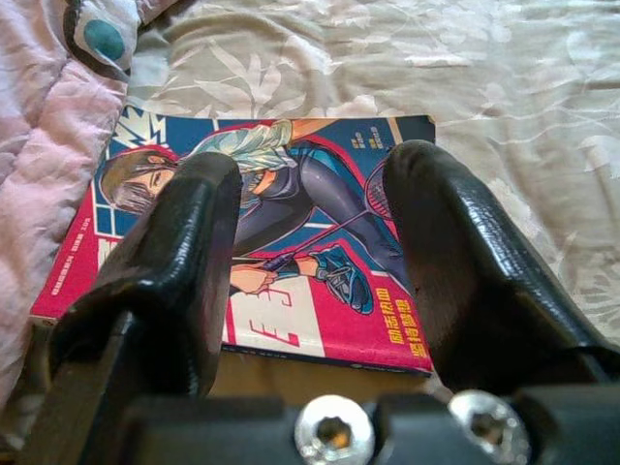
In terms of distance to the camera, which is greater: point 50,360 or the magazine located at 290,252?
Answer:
The magazine located at 290,252.
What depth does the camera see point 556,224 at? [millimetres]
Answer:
224 millimetres.
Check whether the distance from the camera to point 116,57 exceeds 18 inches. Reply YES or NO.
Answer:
NO.
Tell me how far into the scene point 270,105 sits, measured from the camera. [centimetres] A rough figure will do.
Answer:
28 centimetres.
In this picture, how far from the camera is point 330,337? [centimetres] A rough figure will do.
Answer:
18 centimetres.
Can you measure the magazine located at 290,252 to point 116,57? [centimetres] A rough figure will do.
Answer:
21 centimetres.
